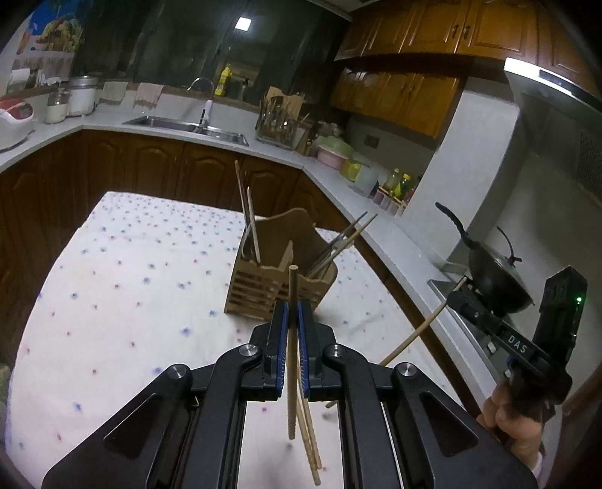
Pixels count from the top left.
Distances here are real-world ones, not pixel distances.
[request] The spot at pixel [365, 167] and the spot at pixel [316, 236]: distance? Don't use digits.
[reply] One thousand one millimetres.
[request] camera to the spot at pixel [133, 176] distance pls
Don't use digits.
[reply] One thousand ninety-three millimetres.
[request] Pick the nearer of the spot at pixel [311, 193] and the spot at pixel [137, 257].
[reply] The spot at pixel [137, 257].
